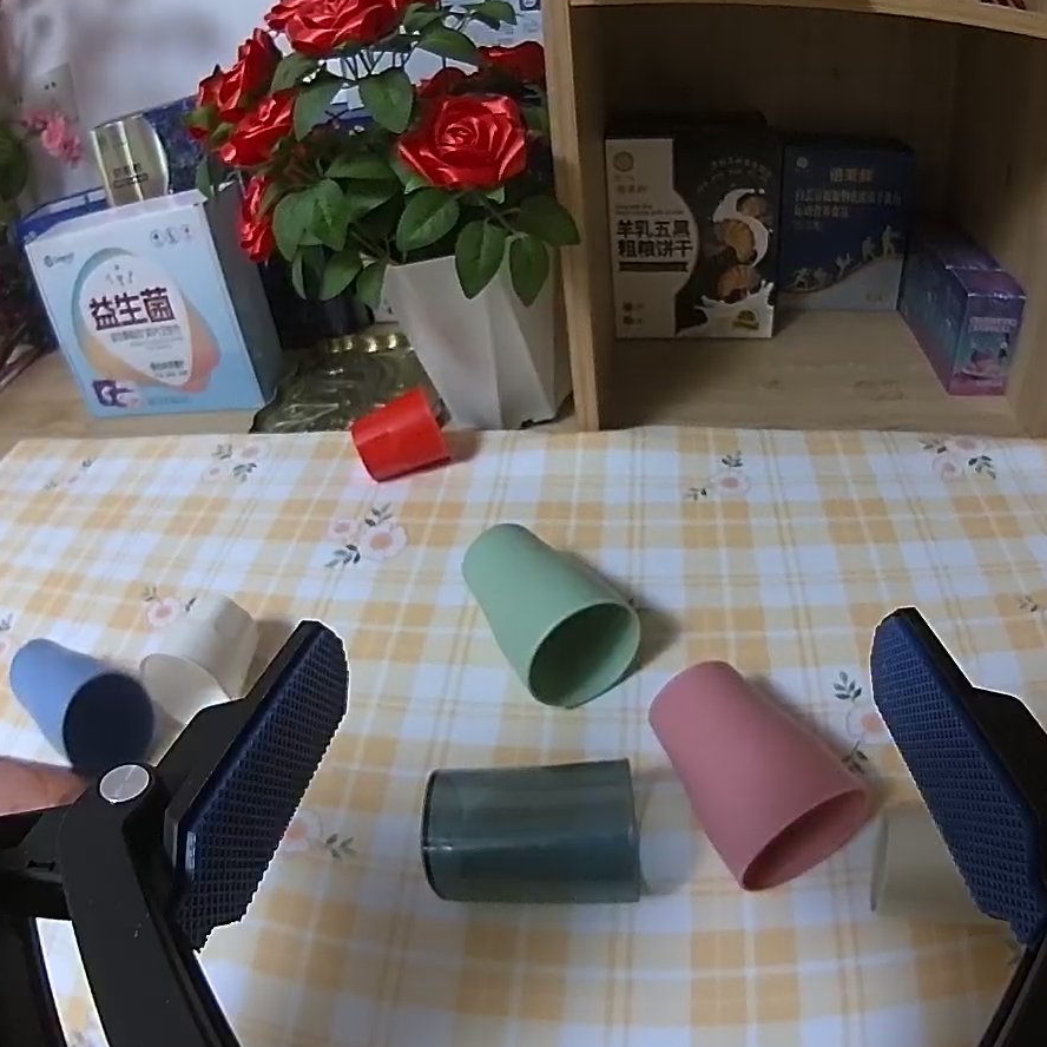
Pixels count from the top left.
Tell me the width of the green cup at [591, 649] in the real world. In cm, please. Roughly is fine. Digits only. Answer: 7
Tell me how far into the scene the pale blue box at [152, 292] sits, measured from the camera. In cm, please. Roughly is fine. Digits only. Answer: 64
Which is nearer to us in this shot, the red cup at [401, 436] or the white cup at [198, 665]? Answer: white cup
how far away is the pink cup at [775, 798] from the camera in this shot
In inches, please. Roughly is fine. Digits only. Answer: 11
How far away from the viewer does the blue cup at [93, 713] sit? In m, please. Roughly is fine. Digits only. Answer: 0.33
